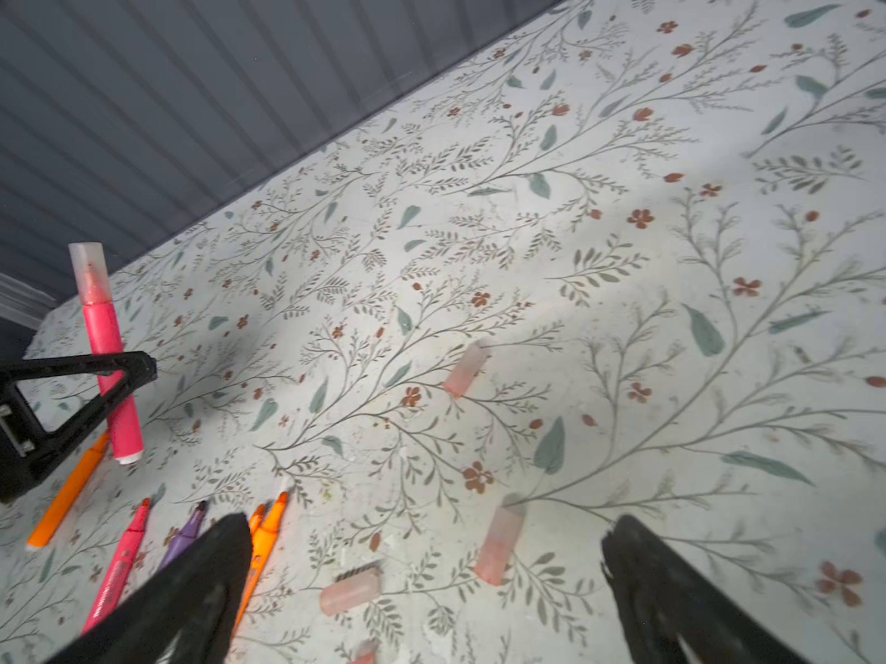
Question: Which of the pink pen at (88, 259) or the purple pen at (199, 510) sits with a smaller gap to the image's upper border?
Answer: the pink pen

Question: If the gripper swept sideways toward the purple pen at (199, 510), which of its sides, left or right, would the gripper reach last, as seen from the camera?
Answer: left

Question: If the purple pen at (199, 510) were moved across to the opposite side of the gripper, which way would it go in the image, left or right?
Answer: right

